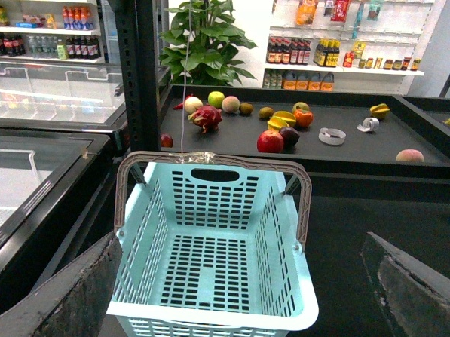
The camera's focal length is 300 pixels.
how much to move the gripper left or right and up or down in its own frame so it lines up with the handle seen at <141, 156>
Left 10.8 cm, then down 11.7 cm
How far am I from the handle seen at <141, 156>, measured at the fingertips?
Approx. 36.0 cm
